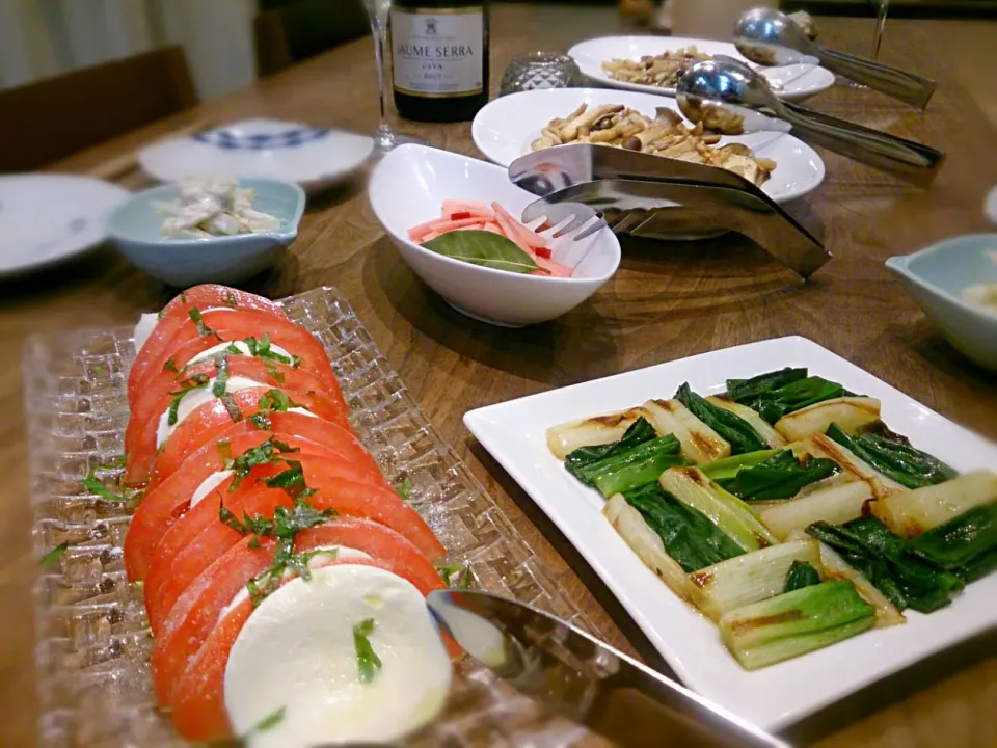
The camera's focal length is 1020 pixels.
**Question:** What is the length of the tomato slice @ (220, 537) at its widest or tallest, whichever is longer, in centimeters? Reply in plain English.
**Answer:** Along its longest axis, the tomato slice @ (220, 537) measures 9.6 cm.

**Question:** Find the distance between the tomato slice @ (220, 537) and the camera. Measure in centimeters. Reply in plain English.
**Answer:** The tomato slice @ (220, 537) has a depth from the camera of 40.3 cm.

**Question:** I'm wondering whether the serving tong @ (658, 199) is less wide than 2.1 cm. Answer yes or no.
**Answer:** No

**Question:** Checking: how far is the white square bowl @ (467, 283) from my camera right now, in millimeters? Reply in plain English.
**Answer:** The distance from the camera to the white square bowl @ (467, 283) is 551 mm.

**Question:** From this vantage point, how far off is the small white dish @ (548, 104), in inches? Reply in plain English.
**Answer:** From the lens, the small white dish @ (548, 104) is about 31.4 in away.

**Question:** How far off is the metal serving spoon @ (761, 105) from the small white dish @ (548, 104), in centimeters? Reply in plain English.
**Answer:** The estimated distance from the metal serving spoon @ (761, 105) to the small white dish @ (548, 104) is 16.2 cm.

